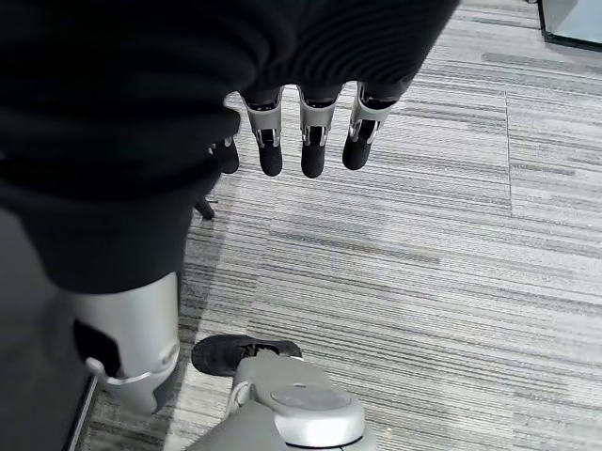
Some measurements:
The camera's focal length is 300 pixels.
Q: How far is the surface at (x=62, y=147) from where the picture was taken? (in millimetres)
A: 49 mm
Q: Taking depth into account, what's the distance between the surface at (x=214, y=198) and the surface at (x=211, y=186)? (in millimetres)
A: 565 mm
Q: How far off is the surface at (x=512, y=29) from whoever took this picture? (in millimetres)
A: 702 mm
Q: Distance, the surface at (x=512, y=29) to the surface at (x=385, y=391)? (in millimetres)
A: 874 mm
